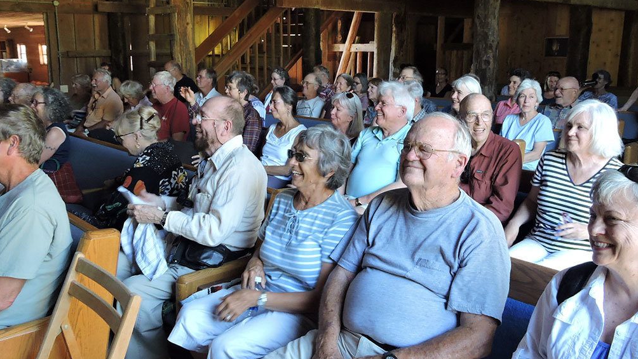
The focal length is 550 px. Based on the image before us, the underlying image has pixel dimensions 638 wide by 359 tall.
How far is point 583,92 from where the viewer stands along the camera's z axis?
6.28 meters

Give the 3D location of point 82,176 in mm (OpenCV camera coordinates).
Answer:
(-1741, -23, 3973)

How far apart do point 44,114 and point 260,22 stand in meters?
5.25

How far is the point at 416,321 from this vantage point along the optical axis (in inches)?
64.1

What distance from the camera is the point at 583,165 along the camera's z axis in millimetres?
2376

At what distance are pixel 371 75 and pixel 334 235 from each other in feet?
33.0

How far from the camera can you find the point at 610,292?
128 cm

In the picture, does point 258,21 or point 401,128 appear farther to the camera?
point 258,21

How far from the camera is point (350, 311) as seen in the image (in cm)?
176

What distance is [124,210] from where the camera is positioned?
8.89 ft

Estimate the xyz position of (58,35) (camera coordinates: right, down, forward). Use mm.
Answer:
(-4180, -2317, 8607)

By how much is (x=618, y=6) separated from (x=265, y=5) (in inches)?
230

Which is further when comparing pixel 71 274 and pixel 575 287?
pixel 71 274

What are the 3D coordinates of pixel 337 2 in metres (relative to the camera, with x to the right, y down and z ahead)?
(0.26, -2.58, 7.88)

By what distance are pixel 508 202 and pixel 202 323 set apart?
1.54 metres

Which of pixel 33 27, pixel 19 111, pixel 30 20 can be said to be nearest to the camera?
pixel 19 111

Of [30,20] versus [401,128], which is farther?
[30,20]

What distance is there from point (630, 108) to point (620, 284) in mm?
6581

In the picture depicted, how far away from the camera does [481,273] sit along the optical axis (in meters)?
1.58

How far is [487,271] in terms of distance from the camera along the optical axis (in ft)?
5.20

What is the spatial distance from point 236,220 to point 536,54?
10368mm

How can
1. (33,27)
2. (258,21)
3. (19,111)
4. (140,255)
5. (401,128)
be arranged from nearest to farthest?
(19,111), (140,255), (401,128), (258,21), (33,27)

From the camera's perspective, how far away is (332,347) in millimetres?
1720
